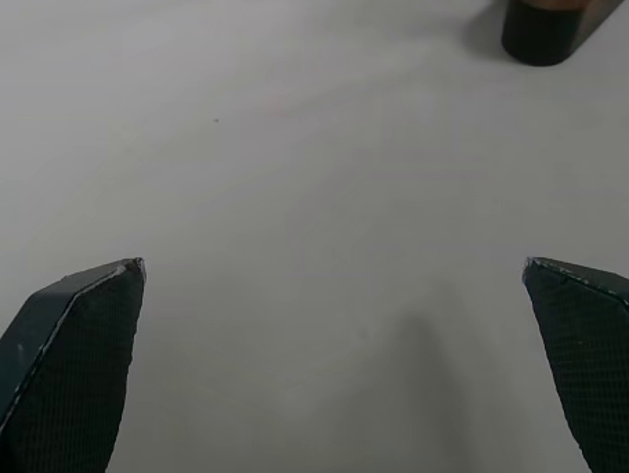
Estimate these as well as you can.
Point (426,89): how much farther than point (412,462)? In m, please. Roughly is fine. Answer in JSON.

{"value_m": 0.07}

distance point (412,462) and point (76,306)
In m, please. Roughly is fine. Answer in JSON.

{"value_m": 0.07}

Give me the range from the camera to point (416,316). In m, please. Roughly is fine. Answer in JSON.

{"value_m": 0.12}

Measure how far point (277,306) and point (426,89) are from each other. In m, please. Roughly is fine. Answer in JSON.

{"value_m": 0.09}

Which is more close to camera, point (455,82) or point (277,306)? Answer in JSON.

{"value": "point (277,306)"}

